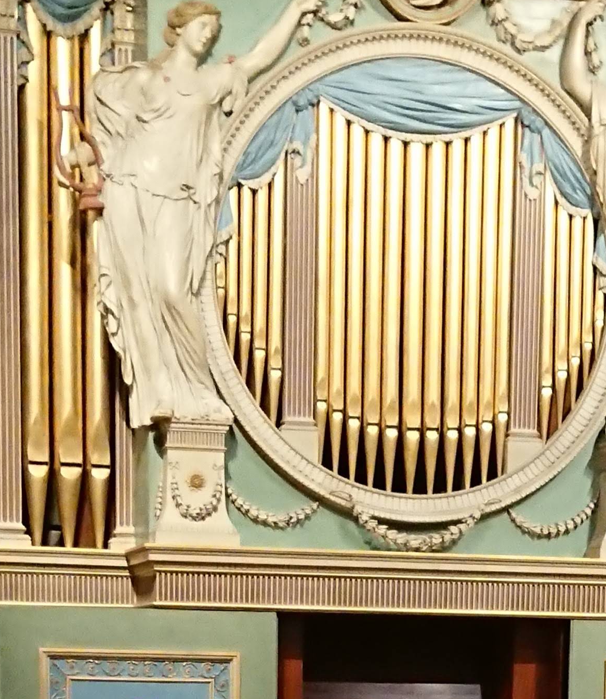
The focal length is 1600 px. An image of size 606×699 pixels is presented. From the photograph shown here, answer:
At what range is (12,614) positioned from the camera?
5.88m

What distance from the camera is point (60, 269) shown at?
6.37m

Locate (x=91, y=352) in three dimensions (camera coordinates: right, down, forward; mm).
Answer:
(-827, 13, 6309)

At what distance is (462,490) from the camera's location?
20.6 ft

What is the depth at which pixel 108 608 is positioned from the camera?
5935mm

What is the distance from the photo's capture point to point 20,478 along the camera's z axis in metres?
6.27

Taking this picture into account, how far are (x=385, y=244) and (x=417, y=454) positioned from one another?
83 centimetres

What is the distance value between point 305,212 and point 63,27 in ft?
4.07

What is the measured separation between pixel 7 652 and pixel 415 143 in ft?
8.20

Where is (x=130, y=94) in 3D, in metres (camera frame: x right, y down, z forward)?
(-0.65, -0.95, 6.09)

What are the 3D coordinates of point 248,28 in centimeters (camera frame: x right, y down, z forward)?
(-21, -123, 626)

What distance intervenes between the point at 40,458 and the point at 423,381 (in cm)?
153

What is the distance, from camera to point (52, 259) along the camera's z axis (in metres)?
6.39

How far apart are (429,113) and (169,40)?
1.05 meters

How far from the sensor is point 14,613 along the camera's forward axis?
19.3 ft

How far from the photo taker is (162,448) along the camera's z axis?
239 inches

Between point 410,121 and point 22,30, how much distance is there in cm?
157

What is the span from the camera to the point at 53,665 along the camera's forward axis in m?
5.87
